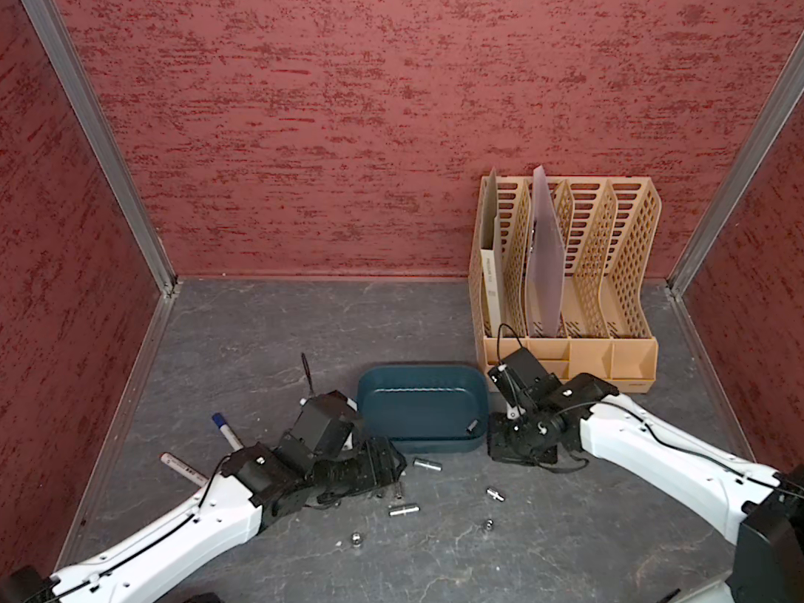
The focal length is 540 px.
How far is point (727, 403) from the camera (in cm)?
109.3
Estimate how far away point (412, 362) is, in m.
1.092
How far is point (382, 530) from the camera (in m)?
0.873
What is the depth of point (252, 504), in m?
0.538
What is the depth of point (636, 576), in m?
0.832
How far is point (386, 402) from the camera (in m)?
1.036
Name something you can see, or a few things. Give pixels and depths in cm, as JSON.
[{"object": "white folder in organizer", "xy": [491, 268], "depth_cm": 88.3}, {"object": "purple folder in organizer", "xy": [543, 311], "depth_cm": 117.1}]
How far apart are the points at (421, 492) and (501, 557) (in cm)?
16.5
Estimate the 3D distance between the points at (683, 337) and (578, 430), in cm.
70.7
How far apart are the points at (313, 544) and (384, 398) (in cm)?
29.9
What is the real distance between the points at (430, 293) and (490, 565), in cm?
59.4
